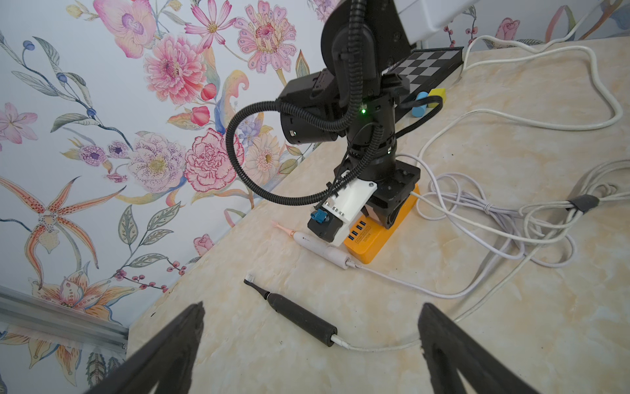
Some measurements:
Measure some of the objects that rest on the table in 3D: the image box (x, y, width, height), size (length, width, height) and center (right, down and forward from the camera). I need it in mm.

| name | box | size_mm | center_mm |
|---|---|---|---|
| black electric toothbrush | [244, 274, 93, 73] | [214, 26, 23] | [-55, 166, 373] |

